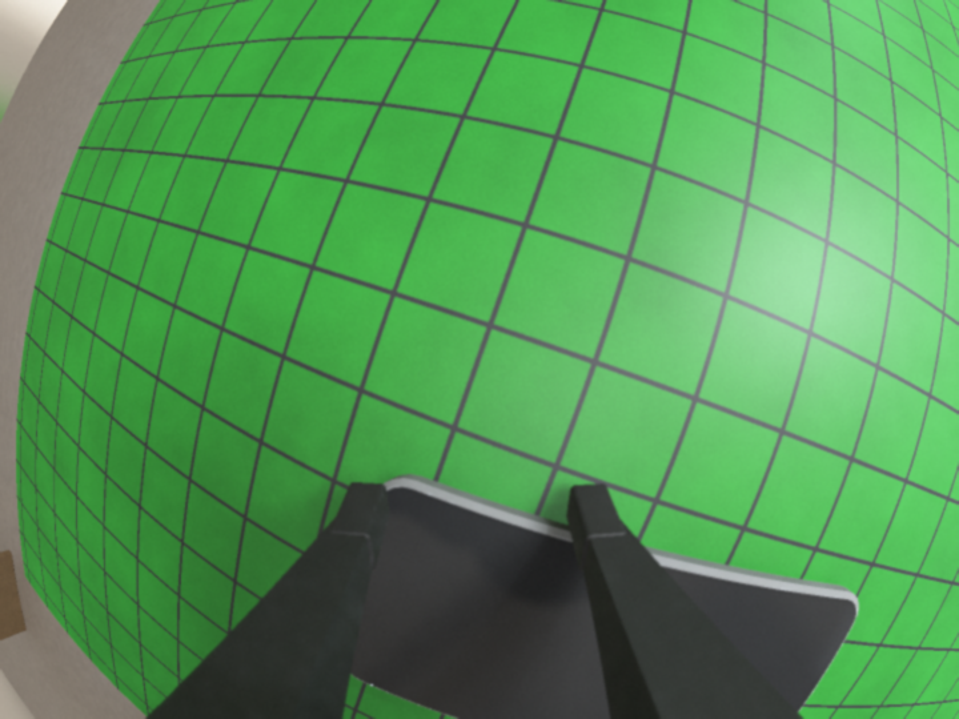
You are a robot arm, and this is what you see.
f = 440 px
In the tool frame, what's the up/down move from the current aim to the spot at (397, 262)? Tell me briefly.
Move 56 millimeters up.
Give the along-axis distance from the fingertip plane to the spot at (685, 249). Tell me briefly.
About 21 millimeters, forward only.
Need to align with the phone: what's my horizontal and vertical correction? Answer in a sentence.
Move the gripper 12 millimeters to the right and 30 millimeters down.
